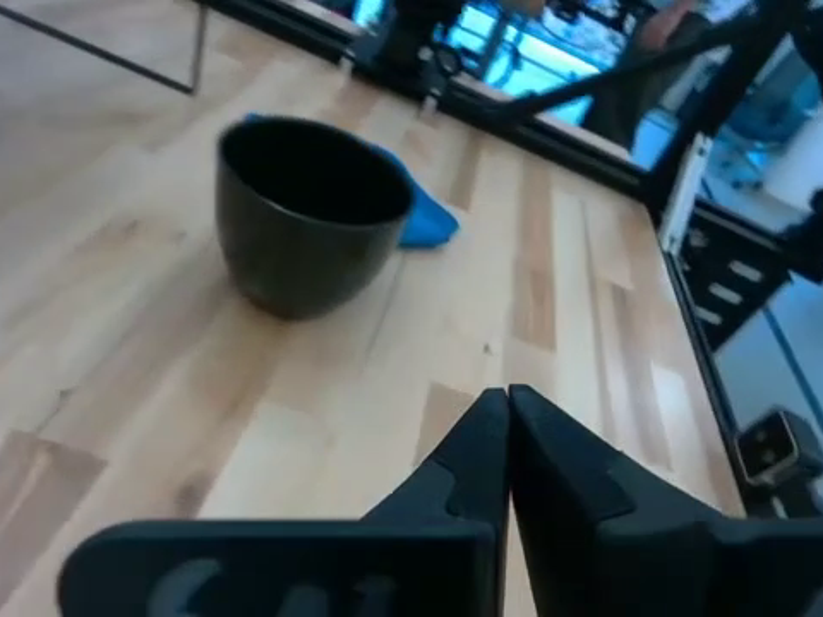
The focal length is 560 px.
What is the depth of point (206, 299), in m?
0.328
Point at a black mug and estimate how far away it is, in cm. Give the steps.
Pixel: (312, 194)
Opposite edges: (307, 317), (318, 124)
Apparent size = sqrt((318 - 307)**2 + (317 - 124)**2) = 193 px
Real size ~ 11.9 cm
Depth = focal length * real size / apparent size = 560 * 11.9 / 193 = 34.5 cm
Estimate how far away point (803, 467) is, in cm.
35.9
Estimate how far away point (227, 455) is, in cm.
26.4
